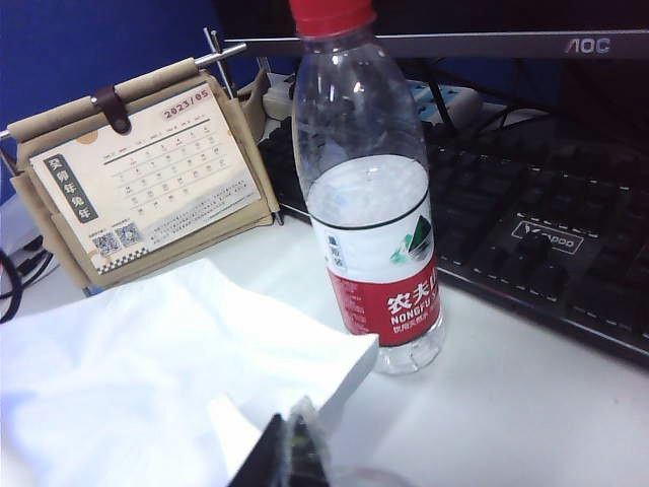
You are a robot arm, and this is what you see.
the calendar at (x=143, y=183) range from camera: 41 cm
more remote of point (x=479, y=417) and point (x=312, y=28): point (x=479, y=417)
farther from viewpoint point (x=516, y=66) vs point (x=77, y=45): point (x=77, y=45)
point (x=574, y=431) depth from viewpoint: 25 cm
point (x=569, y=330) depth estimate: 27 cm
